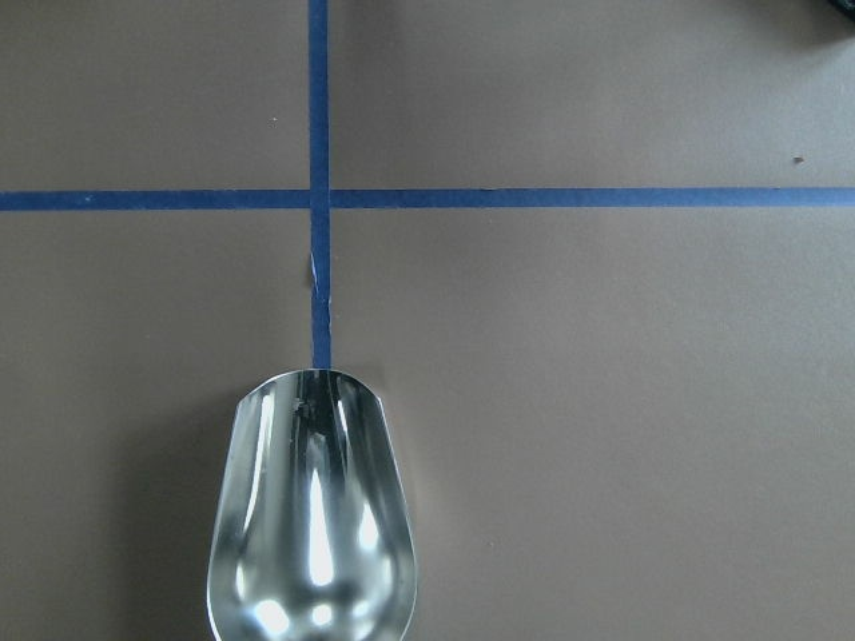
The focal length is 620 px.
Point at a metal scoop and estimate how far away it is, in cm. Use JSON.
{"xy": [313, 560], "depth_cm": 30.3}
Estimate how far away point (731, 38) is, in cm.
33.3
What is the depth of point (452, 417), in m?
0.33
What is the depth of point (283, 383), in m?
0.32
